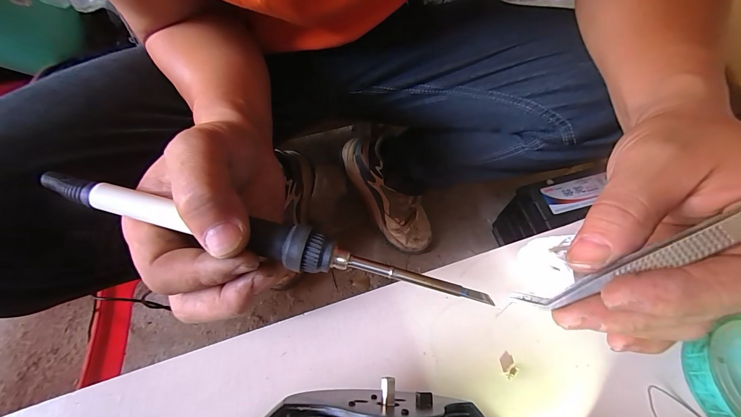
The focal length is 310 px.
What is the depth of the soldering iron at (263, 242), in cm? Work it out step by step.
Edge pixels: (41, 177), (491, 305)
Real span across the view ≈ 22.4 cm
Span in pixels = sqrt((491 - 41)^2 + (305 - 177)^2) = 468 px
Distance from the camera = focal length * real span / span in pixels = 310 * 22.4 / 468 = 14.8 cm
